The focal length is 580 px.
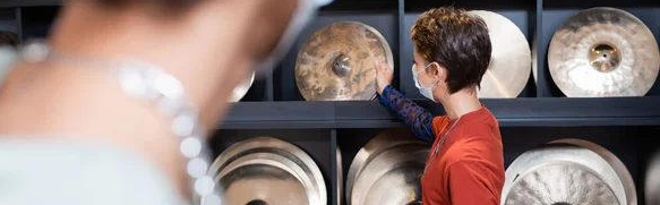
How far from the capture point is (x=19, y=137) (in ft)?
0.75

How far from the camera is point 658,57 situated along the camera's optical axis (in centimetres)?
245

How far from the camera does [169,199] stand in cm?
22

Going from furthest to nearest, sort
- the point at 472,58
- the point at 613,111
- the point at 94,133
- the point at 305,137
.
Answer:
the point at 305,137
the point at 613,111
the point at 472,58
the point at 94,133

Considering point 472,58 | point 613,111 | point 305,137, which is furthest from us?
point 305,137

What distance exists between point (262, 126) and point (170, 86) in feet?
7.15

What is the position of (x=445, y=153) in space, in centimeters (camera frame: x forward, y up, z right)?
(174, -15, 34)

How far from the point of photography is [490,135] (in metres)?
1.76

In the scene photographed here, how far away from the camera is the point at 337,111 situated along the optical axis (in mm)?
2396

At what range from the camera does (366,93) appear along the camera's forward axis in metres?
2.50

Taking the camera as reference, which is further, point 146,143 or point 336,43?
point 336,43

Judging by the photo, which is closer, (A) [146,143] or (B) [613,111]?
(A) [146,143]

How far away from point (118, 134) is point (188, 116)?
3 cm

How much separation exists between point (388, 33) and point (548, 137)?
0.88m

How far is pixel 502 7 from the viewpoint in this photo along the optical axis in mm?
2652

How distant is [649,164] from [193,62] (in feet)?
9.10

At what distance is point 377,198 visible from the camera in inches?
102

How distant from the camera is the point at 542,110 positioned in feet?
7.60

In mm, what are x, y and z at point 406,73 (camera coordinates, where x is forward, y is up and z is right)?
(2661, 134, 351)

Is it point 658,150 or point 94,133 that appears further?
point 658,150

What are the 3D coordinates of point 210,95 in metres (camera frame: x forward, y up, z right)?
(0.26, 0.00, -0.05)

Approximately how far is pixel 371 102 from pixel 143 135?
2.14 m

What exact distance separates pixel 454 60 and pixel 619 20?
1079 mm
